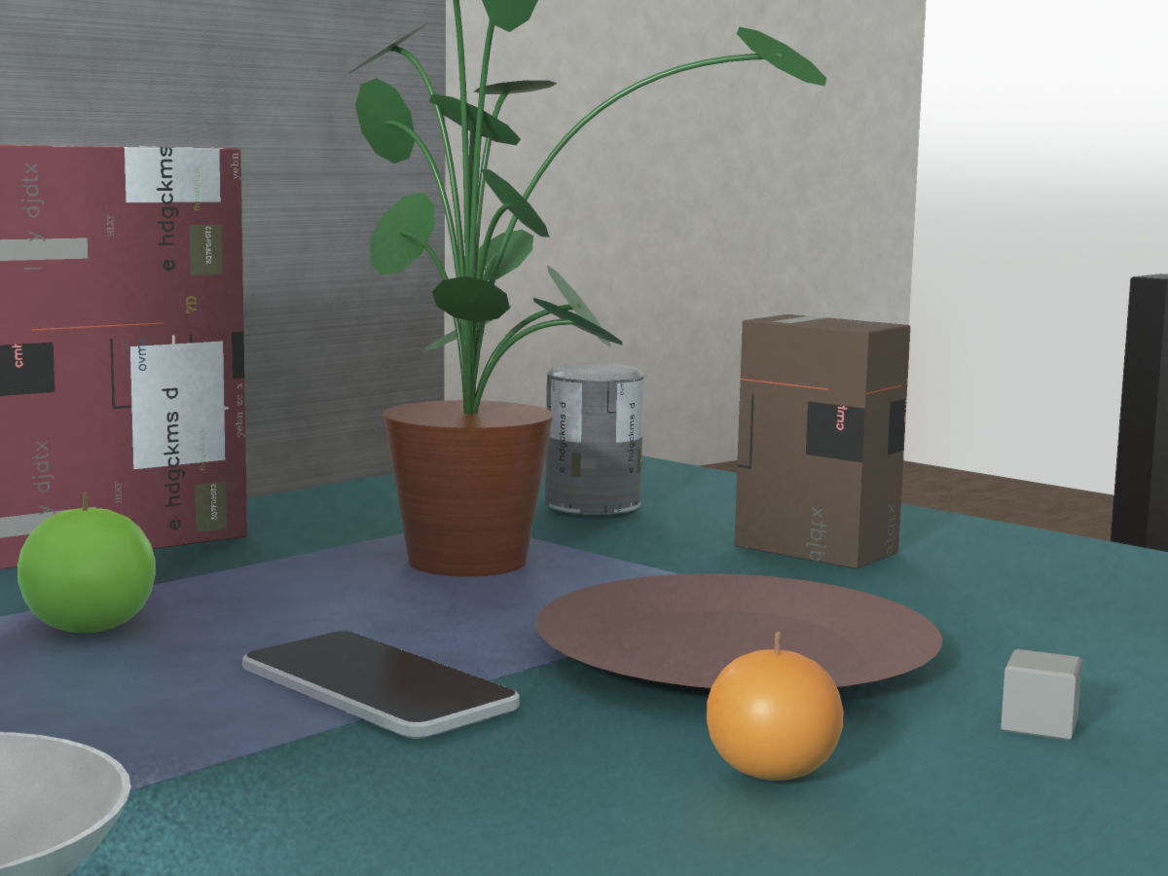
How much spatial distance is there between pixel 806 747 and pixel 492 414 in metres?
0.439

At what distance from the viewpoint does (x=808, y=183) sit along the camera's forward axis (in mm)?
5914

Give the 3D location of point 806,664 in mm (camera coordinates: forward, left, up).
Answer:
(747, -99, -101)

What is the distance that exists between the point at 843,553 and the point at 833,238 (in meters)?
5.018

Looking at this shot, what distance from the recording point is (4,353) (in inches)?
42.08

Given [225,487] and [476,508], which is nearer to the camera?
[476,508]

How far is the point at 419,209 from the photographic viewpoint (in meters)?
1.170

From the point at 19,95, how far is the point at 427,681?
71.9cm

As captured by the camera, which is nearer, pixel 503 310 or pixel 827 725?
pixel 827 725

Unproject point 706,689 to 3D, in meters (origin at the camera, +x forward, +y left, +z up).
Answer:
(0.878, -0.064, -0.132)

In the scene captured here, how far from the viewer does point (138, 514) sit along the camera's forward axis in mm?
1139

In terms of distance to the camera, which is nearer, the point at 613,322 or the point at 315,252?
the point at 315,252

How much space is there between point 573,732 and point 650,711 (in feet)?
0.166

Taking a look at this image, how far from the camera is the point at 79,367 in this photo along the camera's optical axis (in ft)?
3.606

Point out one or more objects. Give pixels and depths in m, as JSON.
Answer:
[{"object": "plate", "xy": [734, 625], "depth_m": 0.980}, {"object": "can", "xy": [594, 440], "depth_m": 1.253}]

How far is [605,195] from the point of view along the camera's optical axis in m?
5.342

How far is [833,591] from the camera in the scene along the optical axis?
102.4 cm

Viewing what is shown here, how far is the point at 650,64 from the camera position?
5379 millimetres
